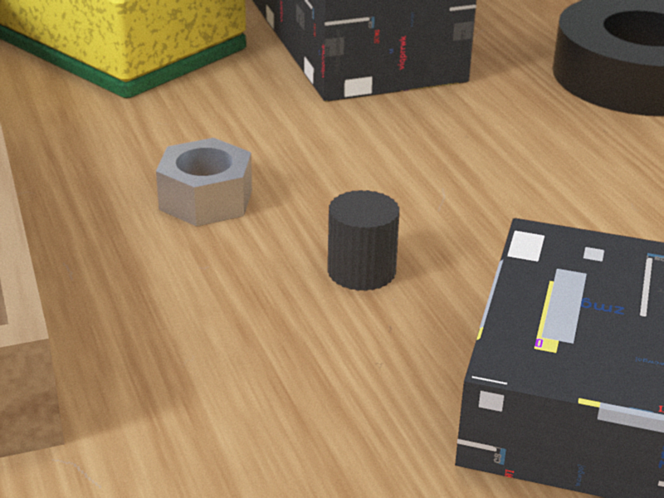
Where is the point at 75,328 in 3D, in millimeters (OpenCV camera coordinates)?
(-66, 20, 303)

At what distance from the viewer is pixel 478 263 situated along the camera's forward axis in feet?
1.084

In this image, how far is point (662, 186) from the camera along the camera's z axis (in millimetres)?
367

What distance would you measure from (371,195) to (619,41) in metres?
0.140

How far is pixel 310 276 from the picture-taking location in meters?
0.324

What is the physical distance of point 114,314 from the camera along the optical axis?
1.010 ft

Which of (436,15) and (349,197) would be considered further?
(436,15)

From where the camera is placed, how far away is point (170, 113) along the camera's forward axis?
402 mm

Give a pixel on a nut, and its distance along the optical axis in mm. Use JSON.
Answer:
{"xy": [204, 192], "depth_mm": 338}

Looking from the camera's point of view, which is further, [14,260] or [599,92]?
[599,92]

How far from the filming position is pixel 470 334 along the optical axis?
30.4 cm

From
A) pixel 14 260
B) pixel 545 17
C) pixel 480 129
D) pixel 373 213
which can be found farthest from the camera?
pixel 545 17

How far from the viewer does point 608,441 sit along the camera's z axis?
24.7cm

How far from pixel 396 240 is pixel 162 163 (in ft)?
0.252

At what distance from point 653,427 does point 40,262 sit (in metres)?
0.173

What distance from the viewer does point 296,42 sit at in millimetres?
430

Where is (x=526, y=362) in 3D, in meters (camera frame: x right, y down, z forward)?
(0.042, 0.024, 0.253)

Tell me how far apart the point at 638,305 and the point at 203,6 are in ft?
0.697
